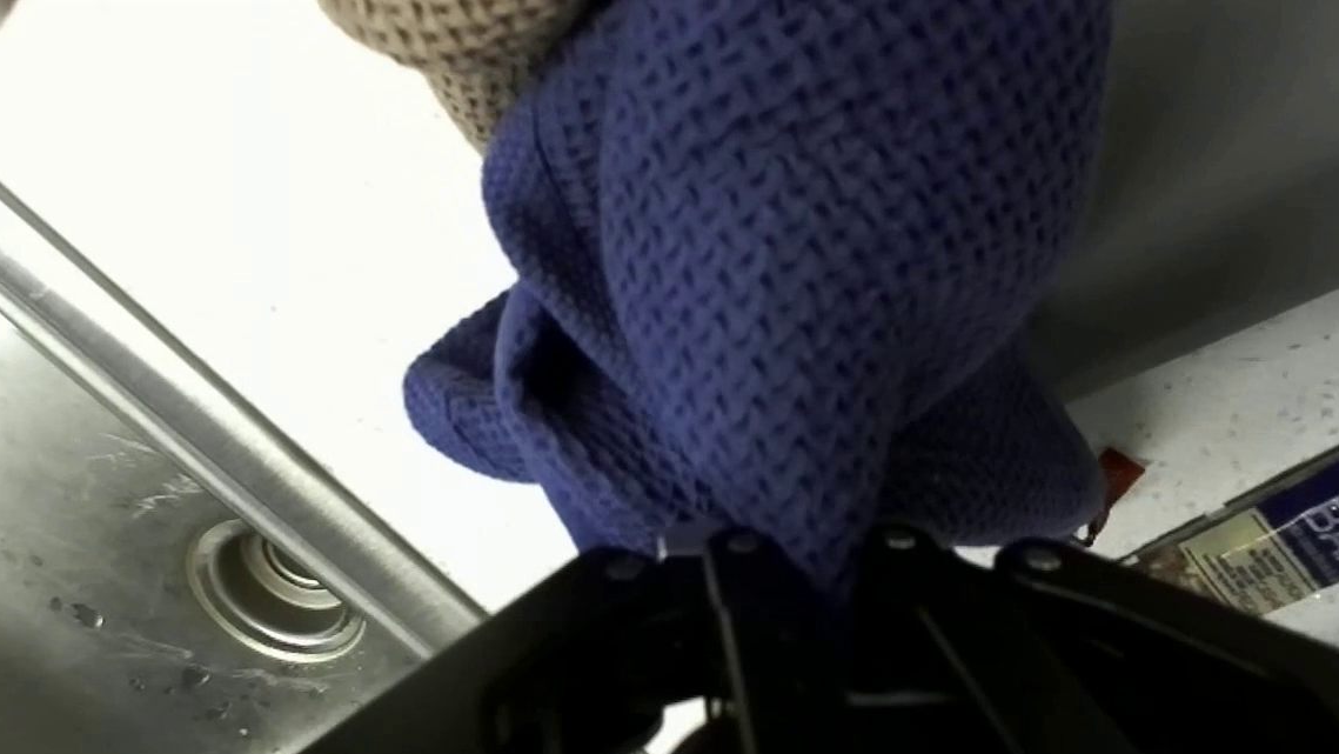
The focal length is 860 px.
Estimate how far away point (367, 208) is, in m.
0.260
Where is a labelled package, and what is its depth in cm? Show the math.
Pixel: (1267, 542)
Opposite edges: (1240, 498), (1293, 601)
Span in pixels = √((1293 - 1240)² + (601 - 498)²) = 116 px
True span ≈ 3.4 cm
Distance = focal length × true span / span in pixels = 860 × 3.4 / 116 = 25.2 cm
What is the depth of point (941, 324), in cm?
13.2
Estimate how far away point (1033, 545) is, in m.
0.121
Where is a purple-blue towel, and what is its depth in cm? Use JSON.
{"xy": [797, 259], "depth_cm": 12.3}
